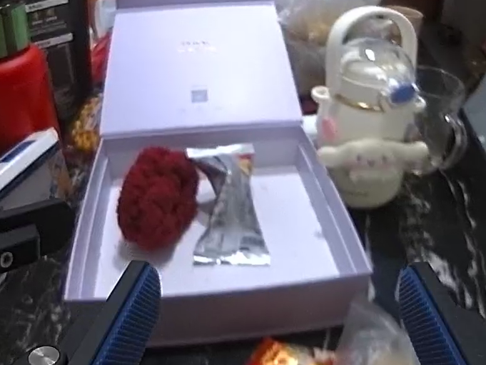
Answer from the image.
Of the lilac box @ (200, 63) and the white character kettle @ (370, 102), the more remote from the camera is the lilac box.
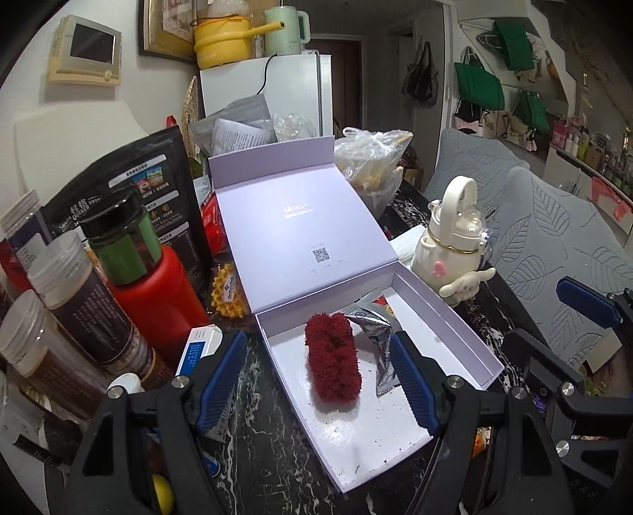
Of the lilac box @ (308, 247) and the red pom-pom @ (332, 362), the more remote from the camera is the lilac box.
